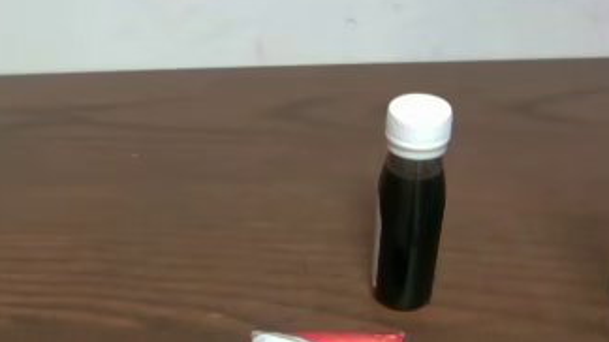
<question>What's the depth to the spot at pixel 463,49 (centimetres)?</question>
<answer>59.2</answer>
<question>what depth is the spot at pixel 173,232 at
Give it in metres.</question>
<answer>0.390</answer>
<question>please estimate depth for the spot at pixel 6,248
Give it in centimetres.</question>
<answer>37.5</answer>
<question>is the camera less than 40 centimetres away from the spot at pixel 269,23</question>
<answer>No</answer>
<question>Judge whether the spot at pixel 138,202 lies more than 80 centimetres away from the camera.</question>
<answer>No</answer>
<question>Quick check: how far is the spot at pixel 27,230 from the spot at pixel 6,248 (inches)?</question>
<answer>0.8</answer>
